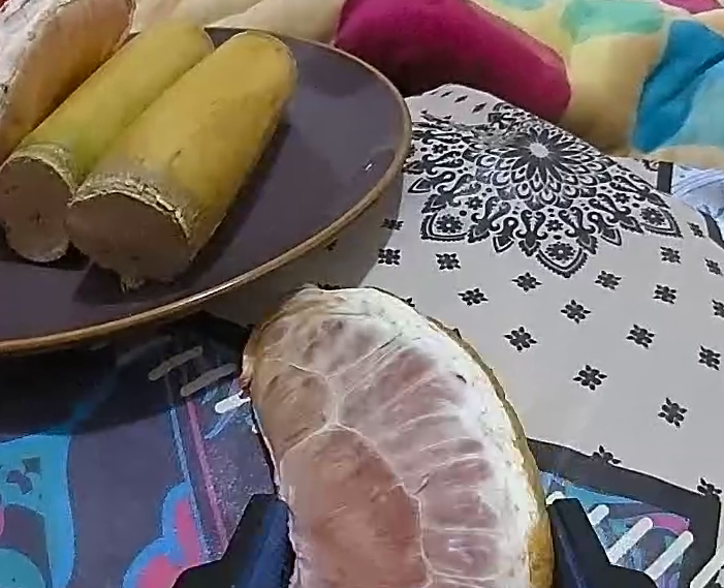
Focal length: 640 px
(1) Estimate depth: the spot at [22, 362]. A rough figure will do.
Solution: roughly 15 cm
(2) Distance between the spot at [658, 143] and the spot at [22, 362] please
A rough figure will do.
Solution: roughly 38 cm
(3) quick q: the spot at [92, 20] under 27 cm from the cam?
Solution: yes
(4) Which one is more in the foreground, the spot at [658, 143] or the spot at [691, 400]?
Solution: the spot at [691, 400]
(5) Find the real distance, not the image one, between the spot at [169, 353] and the spot at [137, 346]. A rough figure will do.
Solution: roughly 1 cm
(6) I'd like the distance from the camera to the spot at [169, 353]. A rough figure will do.
Solution: roughly 15 cm
